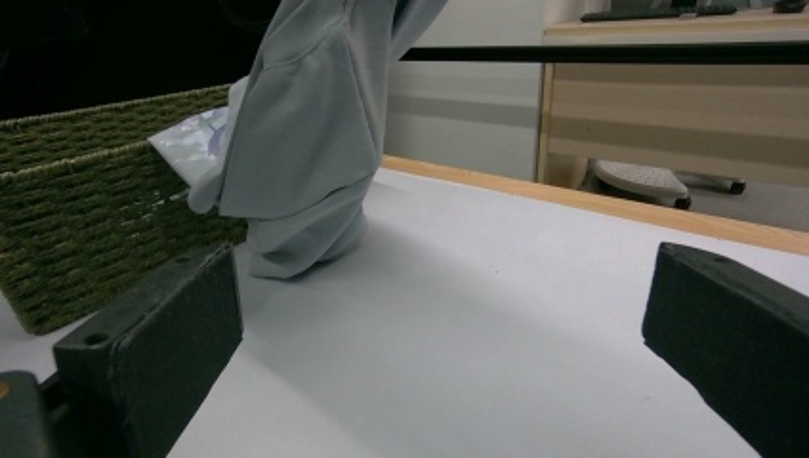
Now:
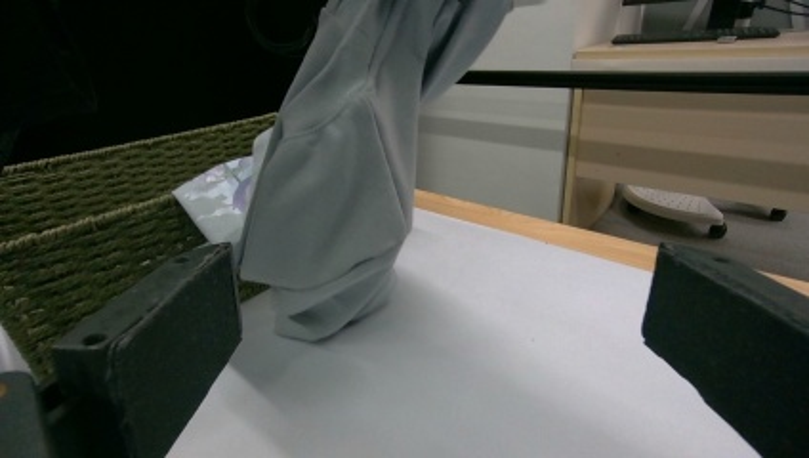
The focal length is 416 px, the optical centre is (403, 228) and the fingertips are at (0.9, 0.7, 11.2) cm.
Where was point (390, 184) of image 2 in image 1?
[362, 116]
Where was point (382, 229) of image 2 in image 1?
[355, 159]
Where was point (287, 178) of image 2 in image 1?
[268, 106]
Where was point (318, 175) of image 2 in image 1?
[297, 104]
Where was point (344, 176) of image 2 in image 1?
[321, 106]
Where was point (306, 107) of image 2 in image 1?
[286, 39]
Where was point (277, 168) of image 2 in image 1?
[259, 96]
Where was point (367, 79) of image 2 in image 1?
[342, 15]
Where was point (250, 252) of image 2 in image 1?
[230, 182]
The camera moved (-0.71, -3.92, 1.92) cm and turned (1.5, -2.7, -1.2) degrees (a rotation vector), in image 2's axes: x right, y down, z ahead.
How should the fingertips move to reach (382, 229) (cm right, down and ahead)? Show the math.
Same point in image 1: (355, 159)
Lens distortion: small
Corrected for the turn = (355, 159) rotated by (-1.5, 2.7, 1.2) degrees = (376, 170)
Parallax in y = 170 - 229 = -59 px
Pixels from centre = 170 - 228 = -58 px
Depth = (focal length * move down - pixels from centre * move ahead) / parallax = (416 * (-3.92) - (-58) * 1.92) / (-59) = (-1630.72 - (-111.36)) / (-59) = -1519.36 / (-59) = 25.8 cm
Right of the camera = (x - centre x) * depth / focal length = (382 - 403) * 25.8 / 416 = -1.3 cm
Down from the camera = (y - centre y) * depth / focal length = (229 - 228) * 25.8 / 416 = 0.1 cm
Offset = (right, down, depth) - fingertips = (-1.3, 0.1, 25.8) - (0.9, 0.7, 11.2) = (-2.2, -0.6, 14.6) cm
Between the fingers? no
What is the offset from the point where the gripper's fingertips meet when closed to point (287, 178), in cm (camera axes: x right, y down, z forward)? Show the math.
Same point in image 1: (268, 106)
Lens distortion: small
Corrected for the turn = (268, 106) rotated by (-1.5, 2.7, 1.2) degrees = (293, 117)
Parallax in y = 117 - 178 = -61 px
Pixels from centre = 117 - 228 = -111 px
Depth = (focal length * move down - pixels from centre * move ahead) / parallax = (416 * (-3.92) - (-111) * 1.92) / (-61) = (-1630.72 - (-213.12)) / (-61) = -1417.6 / (-61) = 23.2 cm
Right of the camera = (x - centre x) * depth / focal length = (287 - 403) * 23.2 / 416 = -6.5 cm
Down from the camera = (y - centre y) * depth / focal length = (178 - 228) * 23.2 / 416 = -2.8 cm
Offset = (right, down, depth) - fingertips = (-6.5, -2.8, 23.2) - (0.9, 0.7, 11.2) = (-7.4, -3.5, 12.0) cm
Between the fingers? no
